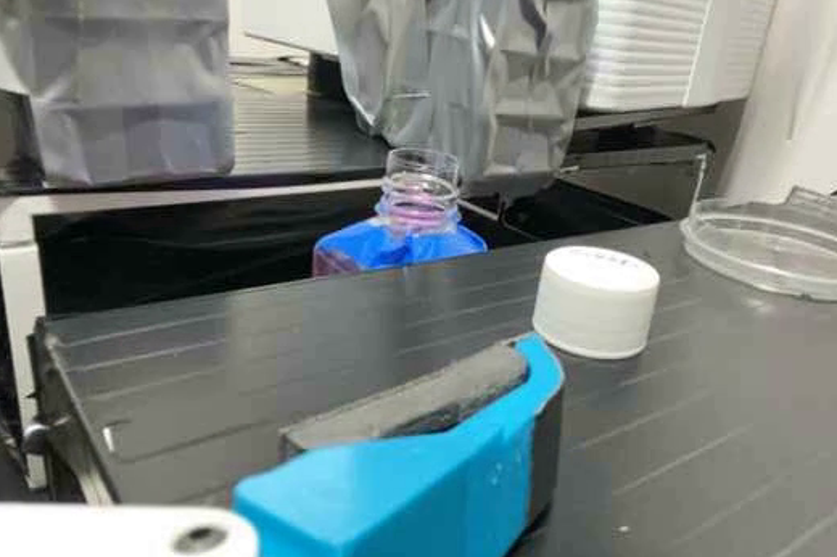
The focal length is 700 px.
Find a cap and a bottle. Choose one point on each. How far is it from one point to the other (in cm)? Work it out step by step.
Cap: at (596, 301), depth: about 22.3 cm
Bottle: at (408, 226), depth: about 30.9 cm
Offset in the image plane: about 7.3 cm
Depth offset = 30.9 - 22.3 = 8.6 cm
Straight-line distance = sqrt(offset in the image plane^2 + depth offset^2) = sqrt(7.3^2 + 8.6^2) = 11.3 cm
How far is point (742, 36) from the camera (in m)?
0.622
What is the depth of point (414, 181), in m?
0.319
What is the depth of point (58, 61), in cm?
29.4
